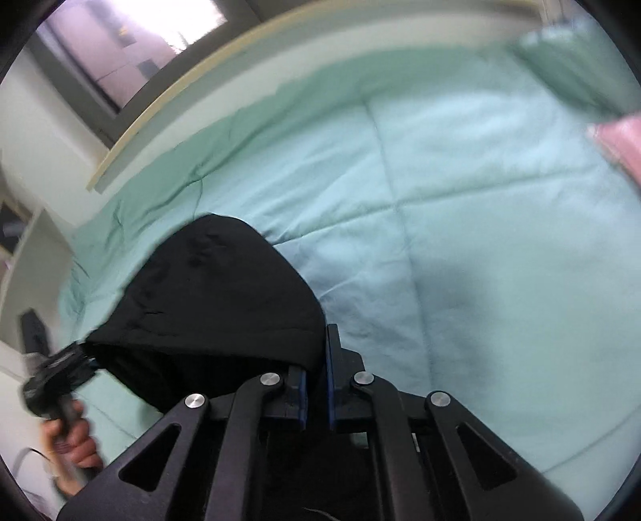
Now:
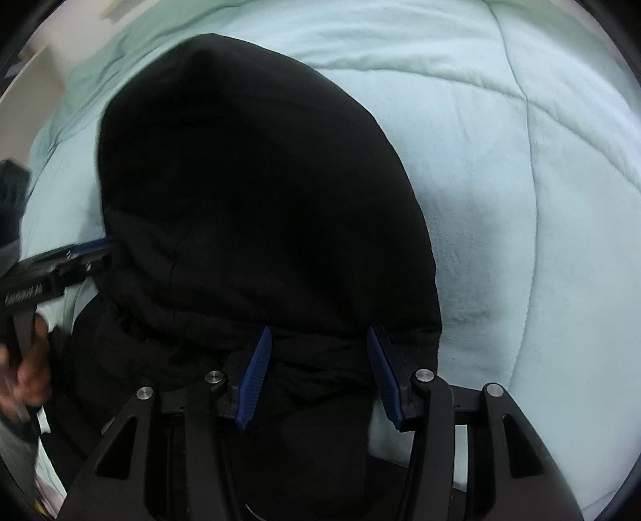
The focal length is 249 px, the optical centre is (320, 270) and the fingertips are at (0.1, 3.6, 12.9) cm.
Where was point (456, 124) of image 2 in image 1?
[353, 255]
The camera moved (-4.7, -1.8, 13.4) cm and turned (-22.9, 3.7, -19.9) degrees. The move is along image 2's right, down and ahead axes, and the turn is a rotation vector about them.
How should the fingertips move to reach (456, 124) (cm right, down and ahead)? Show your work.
In image 1: (353, 255)
Lens distortion: too large to triangulate
Estimated depth ≈ 12.7 cm
Right of the camera ≈ 9.1 cm
Down from the camera ≈ -9.8 cm
From the fingertips = (right, down, depth) − fingertips = (9.1, -9.8, 12.7) − (0.1, 3.6, 12.9) = (9.0, -13.4, -0.2) cm
Is that point where the fingertips would close? no
